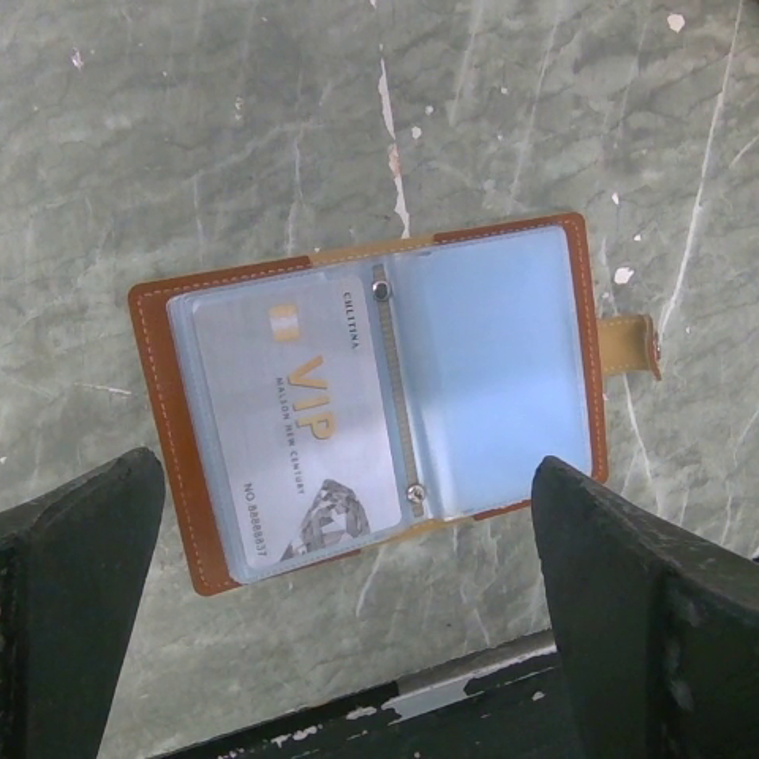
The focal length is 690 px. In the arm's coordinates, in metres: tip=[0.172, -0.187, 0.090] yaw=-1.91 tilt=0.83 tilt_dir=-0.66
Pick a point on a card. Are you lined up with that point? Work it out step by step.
Card: pixel (288, 339)
Where the gripper would land, going straight down: (281, 415)
Gap right in the image ≈ 0.002 m
Gap up in the image ≈ 0.023 m
Image right, in the arm's axes = (cos(yaw), sin(yaw)) = (cos(-1.91), sin(-1.91)) = (-0.333, -0.943)
Image up, in the arm's axes = (-sin(yaw), cos(yaw)) = (0.943, -0.333)
Move = gap right · image right + gap up · image up = 0.002 · (-0.333, -0.943) + 0.023 · (0.943, -0.333) = (0.021, -0.010) m
New position = tip + move = (0.172, -0.187) + (0.021, -0.010) = (0.193, -0.197) m
Length of the move = √(0.021² + (-0.010)²) = 0.023 m
Lined up (within 0.02 m)? 0.023 ≥ 0.02, so no
